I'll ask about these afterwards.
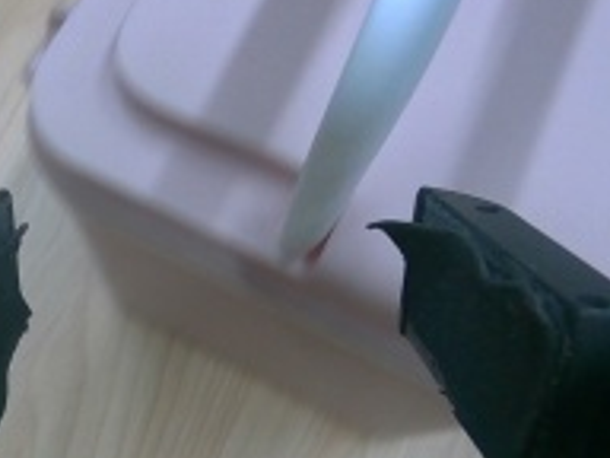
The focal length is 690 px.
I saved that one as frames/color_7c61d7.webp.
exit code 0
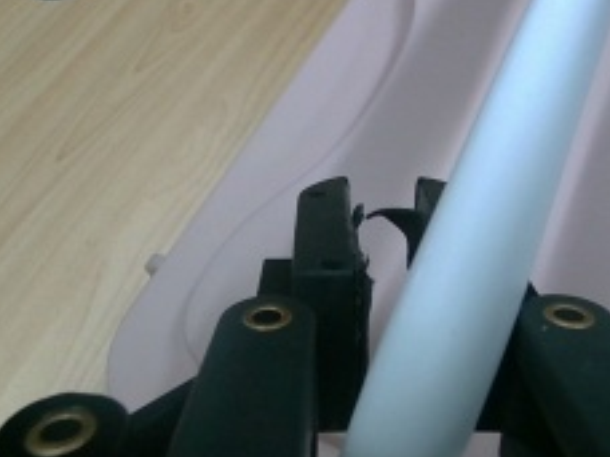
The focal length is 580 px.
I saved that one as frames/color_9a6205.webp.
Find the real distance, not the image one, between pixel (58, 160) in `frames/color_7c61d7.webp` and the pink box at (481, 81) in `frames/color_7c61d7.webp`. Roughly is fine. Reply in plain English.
4 in or so.

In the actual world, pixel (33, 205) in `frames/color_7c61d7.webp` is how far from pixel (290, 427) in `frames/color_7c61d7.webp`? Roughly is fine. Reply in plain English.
Looks like 6 in.

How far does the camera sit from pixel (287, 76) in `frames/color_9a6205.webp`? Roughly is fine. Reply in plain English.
Pixel (287, 76) in `frames/color_9a6205.webp` sits about 15 in away.

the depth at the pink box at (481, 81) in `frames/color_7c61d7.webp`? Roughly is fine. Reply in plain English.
It's about 8 in away.

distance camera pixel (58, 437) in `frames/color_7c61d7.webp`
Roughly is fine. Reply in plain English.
Looks like 10 in.

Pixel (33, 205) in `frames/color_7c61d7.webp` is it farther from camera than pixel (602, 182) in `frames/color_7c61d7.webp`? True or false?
true

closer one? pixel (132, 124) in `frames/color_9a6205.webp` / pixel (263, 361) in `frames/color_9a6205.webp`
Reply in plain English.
Pixel (263, 361) in `frames/color_9a6205.webp`, it seems.

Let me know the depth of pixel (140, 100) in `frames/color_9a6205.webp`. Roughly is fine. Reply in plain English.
Close to 14 in.

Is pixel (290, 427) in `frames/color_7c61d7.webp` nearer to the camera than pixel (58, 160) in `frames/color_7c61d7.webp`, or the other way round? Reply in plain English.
pixel (58, 160) in `frames/color_7c61d7.webp`

